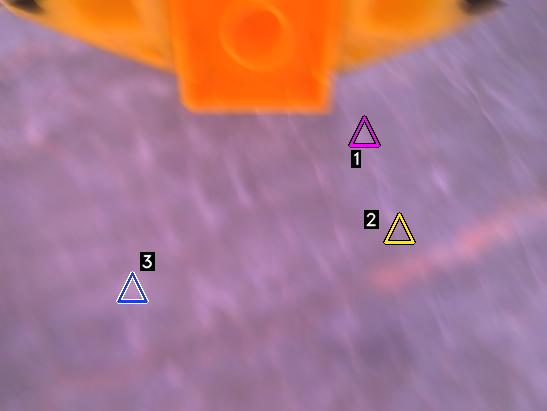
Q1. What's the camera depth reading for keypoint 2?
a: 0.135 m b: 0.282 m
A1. a

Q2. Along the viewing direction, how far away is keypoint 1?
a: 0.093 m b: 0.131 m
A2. b

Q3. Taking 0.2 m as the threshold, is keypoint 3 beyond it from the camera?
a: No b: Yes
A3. a

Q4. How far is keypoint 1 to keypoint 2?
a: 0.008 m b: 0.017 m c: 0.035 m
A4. c

